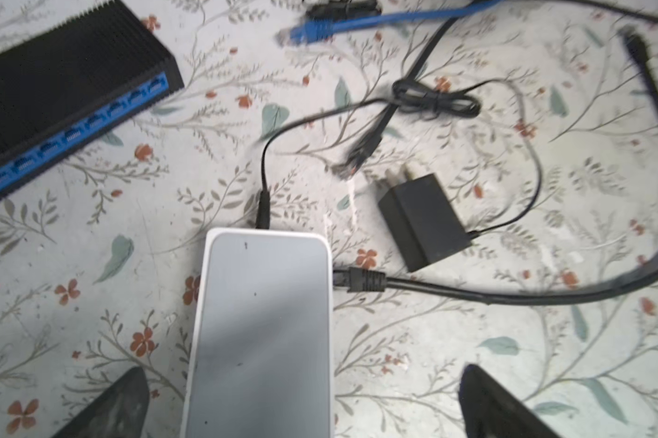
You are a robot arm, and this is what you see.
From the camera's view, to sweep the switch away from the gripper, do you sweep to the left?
yes
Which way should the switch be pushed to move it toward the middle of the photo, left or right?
right
